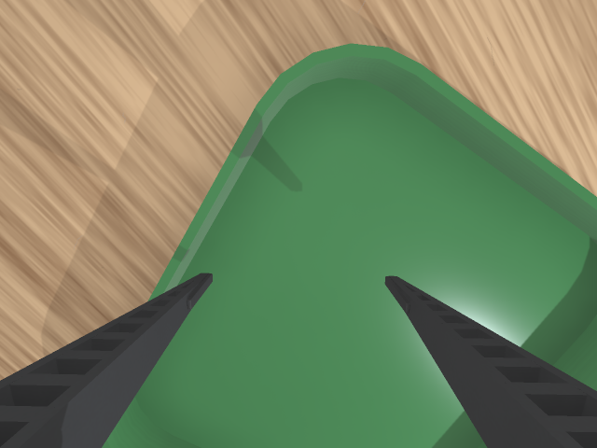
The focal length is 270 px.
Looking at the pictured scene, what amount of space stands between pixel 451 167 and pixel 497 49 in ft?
0.247

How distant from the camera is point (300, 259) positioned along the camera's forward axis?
187 millimetres

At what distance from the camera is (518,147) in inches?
5.62

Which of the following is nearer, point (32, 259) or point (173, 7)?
point (173, 7)

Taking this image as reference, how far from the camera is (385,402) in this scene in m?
0.215

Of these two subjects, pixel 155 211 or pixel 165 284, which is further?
pixel 155 211

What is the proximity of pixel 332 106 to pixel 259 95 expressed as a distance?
4.6cm

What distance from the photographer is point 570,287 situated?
198mm

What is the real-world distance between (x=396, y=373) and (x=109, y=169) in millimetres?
255

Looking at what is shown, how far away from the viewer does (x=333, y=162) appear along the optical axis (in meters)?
0.174

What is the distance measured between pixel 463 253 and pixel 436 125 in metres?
0.091

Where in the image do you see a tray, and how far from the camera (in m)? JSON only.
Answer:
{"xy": [326, 251], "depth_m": 0.186}

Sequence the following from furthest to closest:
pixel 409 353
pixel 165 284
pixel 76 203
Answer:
1. pixel 409 353
2. pixel 76 203
3. pixel 165 284

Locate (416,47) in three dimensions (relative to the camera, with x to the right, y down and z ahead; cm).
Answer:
(7.3, -10.9, 16.3)

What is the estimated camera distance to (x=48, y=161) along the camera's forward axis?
17.1 cm

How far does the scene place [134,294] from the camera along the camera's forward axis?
0.629ft

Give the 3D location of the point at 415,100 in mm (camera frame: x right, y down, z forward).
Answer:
(69, -73, 157)

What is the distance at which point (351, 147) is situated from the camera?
0.564 feet
